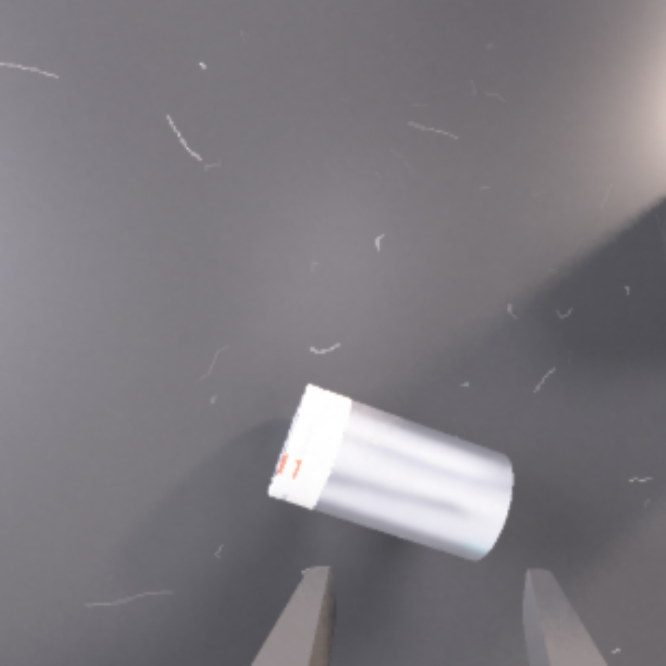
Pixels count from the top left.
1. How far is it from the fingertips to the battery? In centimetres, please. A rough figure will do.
Estimated at 3 centimeters.
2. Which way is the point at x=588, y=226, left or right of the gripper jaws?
Right for the point at x=588, y=226.
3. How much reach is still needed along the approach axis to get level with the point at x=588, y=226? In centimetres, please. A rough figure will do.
About 10 centimeters, forward only.
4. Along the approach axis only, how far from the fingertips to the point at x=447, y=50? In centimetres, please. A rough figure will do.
Estimated 12 centimeters.
